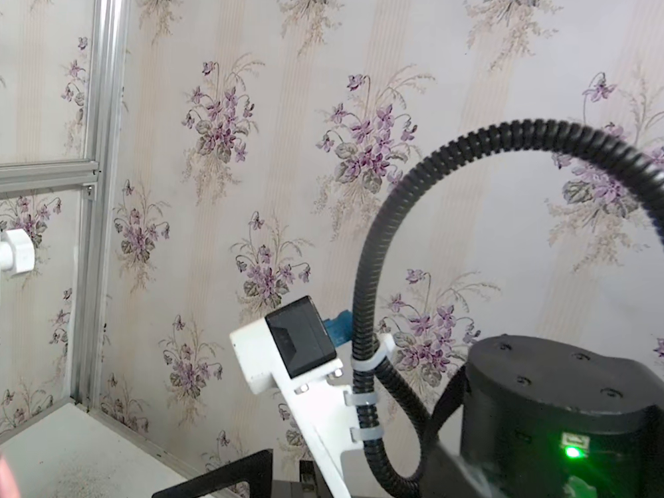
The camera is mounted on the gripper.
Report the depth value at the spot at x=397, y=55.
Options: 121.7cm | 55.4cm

55.4cm

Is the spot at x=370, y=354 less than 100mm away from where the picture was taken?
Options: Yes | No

No

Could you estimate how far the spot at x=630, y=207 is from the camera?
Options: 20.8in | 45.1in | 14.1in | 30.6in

20.8in

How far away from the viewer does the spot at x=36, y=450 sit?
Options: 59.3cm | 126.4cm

59.3cm

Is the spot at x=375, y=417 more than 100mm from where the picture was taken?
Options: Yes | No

Yes

